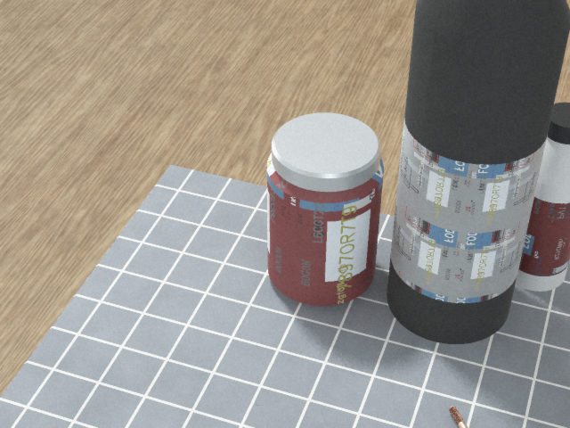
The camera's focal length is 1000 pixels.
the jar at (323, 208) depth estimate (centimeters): 64.8
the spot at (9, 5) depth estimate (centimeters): 240.2
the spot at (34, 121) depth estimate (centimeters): 203.4
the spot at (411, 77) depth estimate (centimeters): 59.2
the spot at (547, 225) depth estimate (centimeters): 68.7
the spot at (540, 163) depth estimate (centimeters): 61.6
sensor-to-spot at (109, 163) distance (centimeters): 192.9
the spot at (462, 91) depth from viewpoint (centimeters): 55.9
